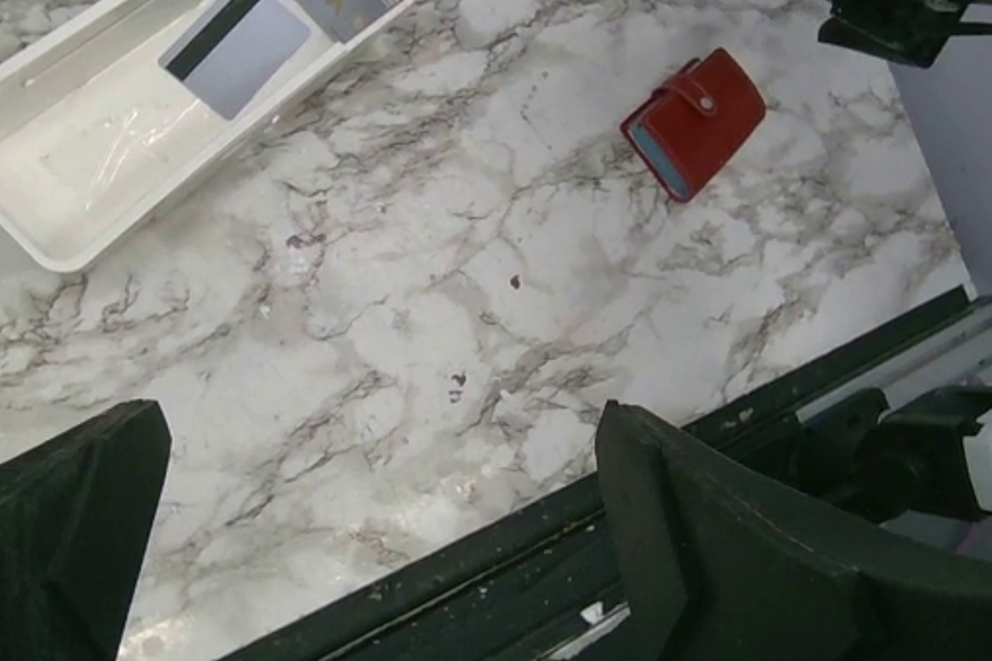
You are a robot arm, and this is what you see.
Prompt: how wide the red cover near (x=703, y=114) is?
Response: around 76 millimeters

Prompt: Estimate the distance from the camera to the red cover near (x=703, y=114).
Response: around 565 millimeters

